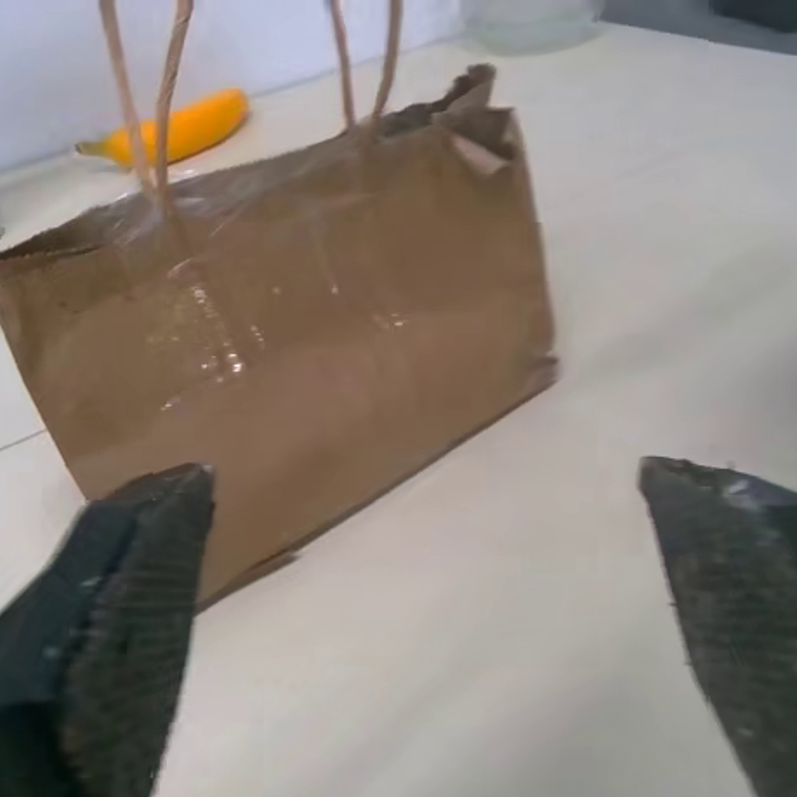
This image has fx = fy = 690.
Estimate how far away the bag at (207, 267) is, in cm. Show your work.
True span ≈ 21.0 cm
Endpoints: (27, 383), (489, 89)
Span in pixels = √((489 − 27)² + (383 − 89)²) = 548 px
Depth = focal length × true span ÷ span in pixels = 690 × 21.0 ÷ 548 = 26.4 cm
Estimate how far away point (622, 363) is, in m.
0.338
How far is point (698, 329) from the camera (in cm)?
35.2
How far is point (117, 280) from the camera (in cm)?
23.7
